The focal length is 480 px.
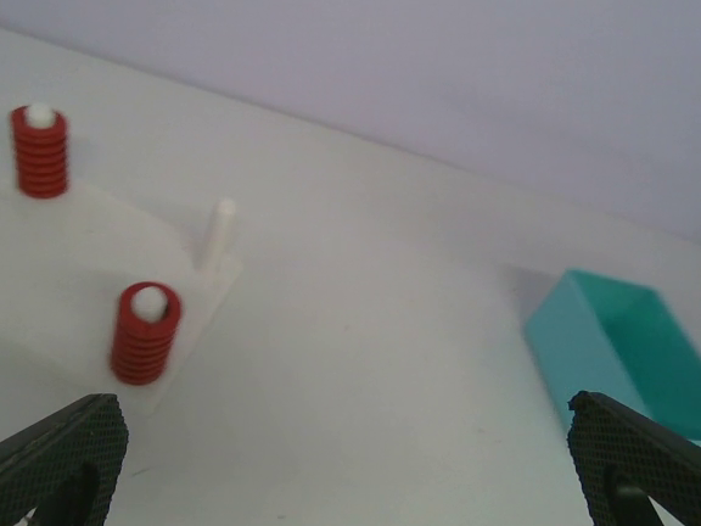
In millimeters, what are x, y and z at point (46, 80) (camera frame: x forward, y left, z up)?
(390, 256, 153)

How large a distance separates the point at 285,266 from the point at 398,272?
0.336 ft

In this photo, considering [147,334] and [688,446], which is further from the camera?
[147,334]

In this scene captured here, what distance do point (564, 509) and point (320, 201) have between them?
11.70 inches

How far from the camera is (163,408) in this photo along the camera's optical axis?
25.6cm

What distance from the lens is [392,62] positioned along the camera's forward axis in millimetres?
476

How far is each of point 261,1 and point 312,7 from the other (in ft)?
0.152

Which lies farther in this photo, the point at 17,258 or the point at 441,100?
the point at 441,100

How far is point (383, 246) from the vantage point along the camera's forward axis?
423 millimetres

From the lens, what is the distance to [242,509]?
240 mm

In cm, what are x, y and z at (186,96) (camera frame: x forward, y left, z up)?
(45.4, 15.8, 16.1)

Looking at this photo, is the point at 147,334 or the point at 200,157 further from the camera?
the point at 200,157

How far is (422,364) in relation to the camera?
1.153 ft

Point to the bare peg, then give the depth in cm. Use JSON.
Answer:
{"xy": [222, 229], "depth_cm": 28.1}

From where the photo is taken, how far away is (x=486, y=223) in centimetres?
52.1

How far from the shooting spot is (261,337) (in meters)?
0.310

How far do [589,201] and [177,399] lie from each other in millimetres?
592

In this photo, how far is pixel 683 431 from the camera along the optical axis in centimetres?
36.9
